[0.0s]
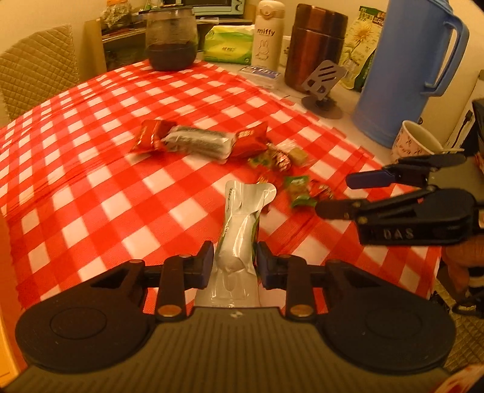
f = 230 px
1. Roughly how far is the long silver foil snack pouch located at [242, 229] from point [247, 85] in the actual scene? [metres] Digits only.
0.339
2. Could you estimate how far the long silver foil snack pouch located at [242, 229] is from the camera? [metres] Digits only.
0.156
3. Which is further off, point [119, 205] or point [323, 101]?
point [323, 101]
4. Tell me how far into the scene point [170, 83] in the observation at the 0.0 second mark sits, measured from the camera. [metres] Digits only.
0.415
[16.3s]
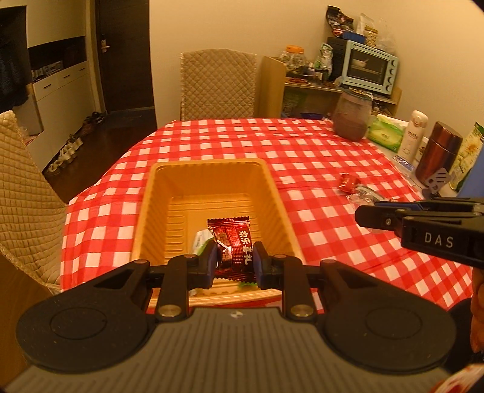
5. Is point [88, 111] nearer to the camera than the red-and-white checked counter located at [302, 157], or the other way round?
red-and-white checked counter located at [302, 157]
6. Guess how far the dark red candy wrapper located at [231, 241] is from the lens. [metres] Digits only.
0.154
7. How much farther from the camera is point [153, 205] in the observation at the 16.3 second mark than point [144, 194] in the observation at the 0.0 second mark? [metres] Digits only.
0.115
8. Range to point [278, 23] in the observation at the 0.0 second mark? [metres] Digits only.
0.384
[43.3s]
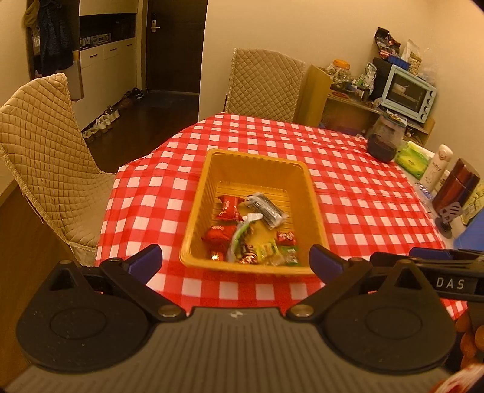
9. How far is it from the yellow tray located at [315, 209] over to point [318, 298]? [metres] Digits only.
0.331
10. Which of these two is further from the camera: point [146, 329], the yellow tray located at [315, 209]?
yellow tray located at [315, 209]
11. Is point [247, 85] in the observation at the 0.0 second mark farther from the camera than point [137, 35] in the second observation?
no
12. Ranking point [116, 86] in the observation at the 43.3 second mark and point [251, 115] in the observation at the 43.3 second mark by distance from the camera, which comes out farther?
point [116, 86] in the observation at the 43.3 second mark
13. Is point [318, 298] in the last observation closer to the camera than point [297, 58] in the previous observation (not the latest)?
yes
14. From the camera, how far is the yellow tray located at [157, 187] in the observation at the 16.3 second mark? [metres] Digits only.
0.377
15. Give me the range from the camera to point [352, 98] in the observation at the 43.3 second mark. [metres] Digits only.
1.160
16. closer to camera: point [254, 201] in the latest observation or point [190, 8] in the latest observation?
point [254, 201] in the latest observation
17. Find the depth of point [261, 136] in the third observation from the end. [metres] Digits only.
0.261
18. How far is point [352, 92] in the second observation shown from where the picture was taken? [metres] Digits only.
0.615
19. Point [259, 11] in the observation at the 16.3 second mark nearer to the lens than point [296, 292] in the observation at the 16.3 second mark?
no
